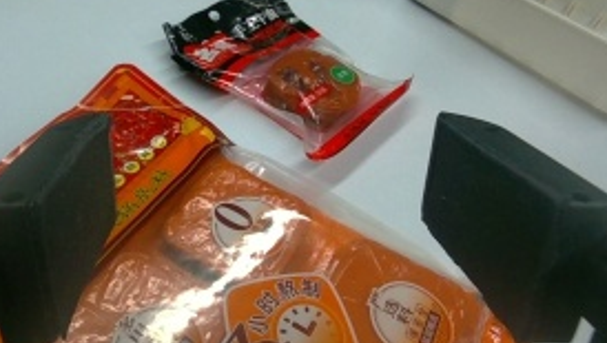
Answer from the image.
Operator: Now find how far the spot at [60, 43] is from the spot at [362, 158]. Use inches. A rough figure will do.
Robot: 9
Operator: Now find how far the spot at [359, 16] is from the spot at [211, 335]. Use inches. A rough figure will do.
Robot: 12
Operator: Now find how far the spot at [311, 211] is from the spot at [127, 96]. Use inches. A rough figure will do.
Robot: 5
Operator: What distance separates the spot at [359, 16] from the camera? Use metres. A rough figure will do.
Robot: 0.41
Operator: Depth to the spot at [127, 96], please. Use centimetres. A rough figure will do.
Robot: 27
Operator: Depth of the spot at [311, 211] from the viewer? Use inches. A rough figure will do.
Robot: 10
